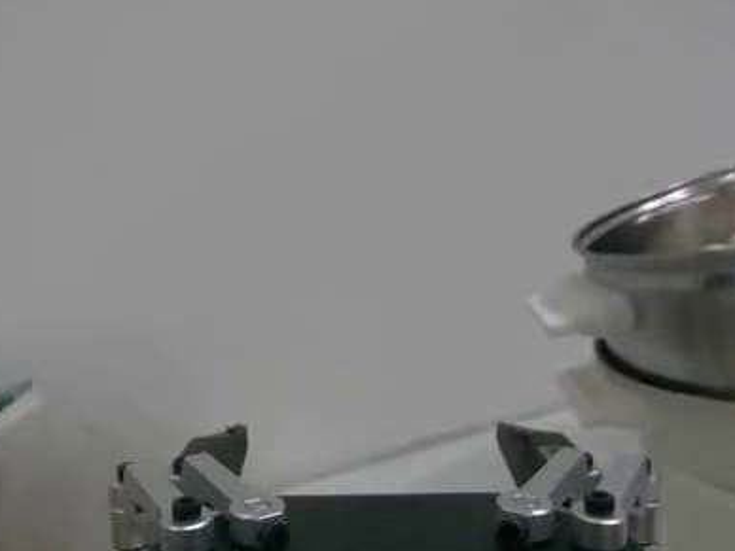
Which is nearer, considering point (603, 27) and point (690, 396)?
point (690, 396)

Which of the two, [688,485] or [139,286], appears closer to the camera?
[688,485]

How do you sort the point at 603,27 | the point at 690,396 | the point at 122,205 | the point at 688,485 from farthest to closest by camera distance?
the point at 122,205, the point at 603,27, the point at 688,485, the point at 690,396

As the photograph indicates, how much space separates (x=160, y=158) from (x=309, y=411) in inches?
12.89

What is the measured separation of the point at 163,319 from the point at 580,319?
49.4 cm

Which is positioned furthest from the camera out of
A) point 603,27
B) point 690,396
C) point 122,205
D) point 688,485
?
point 122,205

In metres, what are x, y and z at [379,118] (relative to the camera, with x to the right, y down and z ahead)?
(0.012, -0.163, 0.654)

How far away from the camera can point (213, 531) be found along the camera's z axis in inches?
6.18

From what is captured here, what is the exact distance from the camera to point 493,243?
668 mm

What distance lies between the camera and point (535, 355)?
683 mm

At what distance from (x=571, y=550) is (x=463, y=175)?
53.8 centimetres

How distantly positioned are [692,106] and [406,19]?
299mm

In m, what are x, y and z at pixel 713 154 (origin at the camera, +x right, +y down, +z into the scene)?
(0.347, -0.122, 0.640)

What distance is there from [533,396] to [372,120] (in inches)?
13.63

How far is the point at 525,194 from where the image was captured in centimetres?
65.8

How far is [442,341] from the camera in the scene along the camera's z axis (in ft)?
2.25

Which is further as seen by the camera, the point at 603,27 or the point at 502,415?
the point at 502,415

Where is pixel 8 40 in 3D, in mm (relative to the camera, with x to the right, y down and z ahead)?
(-391, -255, 661)

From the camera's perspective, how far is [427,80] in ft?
2.11

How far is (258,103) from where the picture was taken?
25.91 inches

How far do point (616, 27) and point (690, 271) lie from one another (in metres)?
0.42

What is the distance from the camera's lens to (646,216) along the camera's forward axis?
18.71 inches

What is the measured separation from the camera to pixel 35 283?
70.0 centimetres
